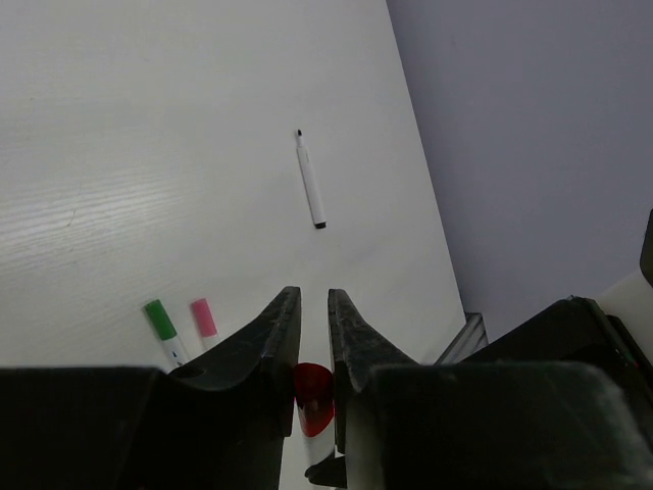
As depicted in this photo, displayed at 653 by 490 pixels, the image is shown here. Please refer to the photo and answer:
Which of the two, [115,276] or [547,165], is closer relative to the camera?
[115,276]

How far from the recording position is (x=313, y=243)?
44.4cm

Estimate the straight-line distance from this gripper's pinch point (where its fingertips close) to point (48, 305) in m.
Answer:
0.201

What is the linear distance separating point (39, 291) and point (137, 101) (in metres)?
0.158

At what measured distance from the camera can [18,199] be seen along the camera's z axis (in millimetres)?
245

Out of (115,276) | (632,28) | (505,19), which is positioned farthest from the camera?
(505,19)

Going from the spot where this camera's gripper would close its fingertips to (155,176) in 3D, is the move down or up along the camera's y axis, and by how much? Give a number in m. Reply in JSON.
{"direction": "up", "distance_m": 0.075}

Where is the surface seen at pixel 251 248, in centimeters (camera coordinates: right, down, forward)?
(-7.4, -0.2, 37.8)

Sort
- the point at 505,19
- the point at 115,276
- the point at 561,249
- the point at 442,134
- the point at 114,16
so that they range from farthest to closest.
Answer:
the point at 442,134 → the point at 561,249 → the point at 505,19 → the point at 114,16 → the point at 115,276

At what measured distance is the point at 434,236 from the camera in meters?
0.673

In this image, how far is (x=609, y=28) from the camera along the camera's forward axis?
1.713ft

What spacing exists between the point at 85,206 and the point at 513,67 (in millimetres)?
608

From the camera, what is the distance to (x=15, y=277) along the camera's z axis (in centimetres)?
24.0

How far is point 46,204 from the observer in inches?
10.09

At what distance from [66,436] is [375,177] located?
0.544 metres

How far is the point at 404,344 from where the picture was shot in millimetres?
563

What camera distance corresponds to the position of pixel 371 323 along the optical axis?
1.670ft

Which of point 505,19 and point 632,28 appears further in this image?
point 505,19

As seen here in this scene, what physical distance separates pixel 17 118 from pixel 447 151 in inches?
24.11

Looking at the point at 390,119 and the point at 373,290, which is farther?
the point at 390,119

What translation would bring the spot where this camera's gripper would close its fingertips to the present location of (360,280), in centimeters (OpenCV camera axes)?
(4.5, 2.1, 35.3)

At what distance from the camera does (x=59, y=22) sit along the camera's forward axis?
274 mm

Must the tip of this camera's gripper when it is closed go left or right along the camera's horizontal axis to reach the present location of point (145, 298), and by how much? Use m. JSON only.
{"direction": "left", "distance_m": 0.132}

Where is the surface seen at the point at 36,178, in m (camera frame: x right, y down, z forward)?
(-0.188, -0.047, 0.253)

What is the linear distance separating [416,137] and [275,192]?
0.347 m

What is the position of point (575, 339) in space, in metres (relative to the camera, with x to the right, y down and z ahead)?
(0.091, 0.033, 0.145)
